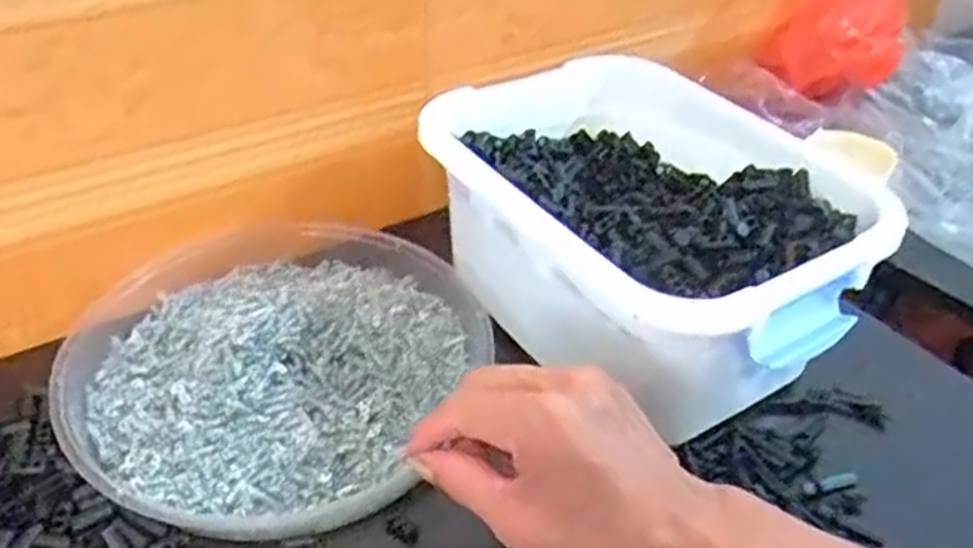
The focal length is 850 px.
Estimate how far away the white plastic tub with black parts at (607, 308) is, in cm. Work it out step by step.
Opposite edges: (422, 108), (836, 343)
Actual span ≈ 29.1 cm
Span in pixels = √((836 - 422)² + (343 - 108)²) = 476 px
Depth = focal length × actual span / span in pixels = 850 × 29.1 / 476 = 52.0 cm
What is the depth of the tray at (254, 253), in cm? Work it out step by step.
Opposite edges: (53, 363), (491, 363)
Actual span ≈ 25.6 cm
Span in pixels = 491 - 53 = 438 px
Depth = focal length × actual span / span in pixels = 850 × 25.6 / 438 = 49.7 cm
